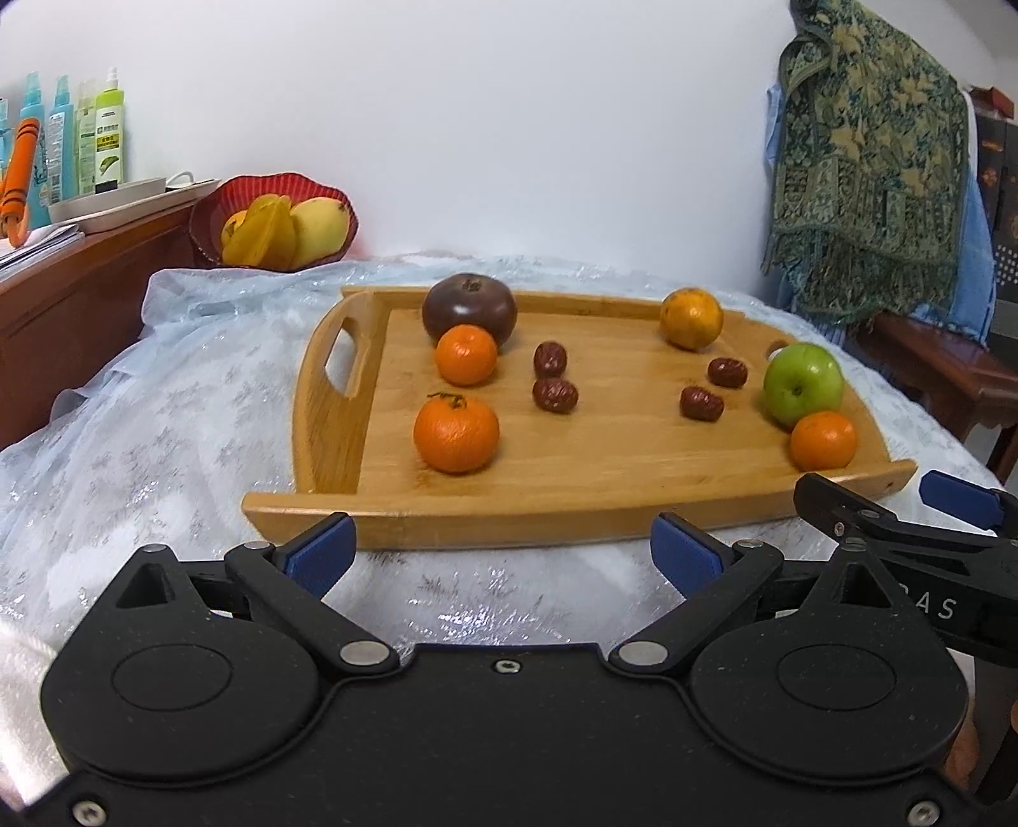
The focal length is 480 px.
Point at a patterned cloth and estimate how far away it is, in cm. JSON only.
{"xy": [871, 173], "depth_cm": 59.2}
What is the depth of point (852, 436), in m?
0.22
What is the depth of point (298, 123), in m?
0.57
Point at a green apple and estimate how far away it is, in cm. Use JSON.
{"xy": [803, 380], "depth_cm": 25.3}
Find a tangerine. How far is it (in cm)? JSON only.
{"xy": [453, 429], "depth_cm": 20.7}
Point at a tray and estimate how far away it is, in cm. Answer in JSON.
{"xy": [595, 472], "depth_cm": 22.9}
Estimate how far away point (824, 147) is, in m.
0.58
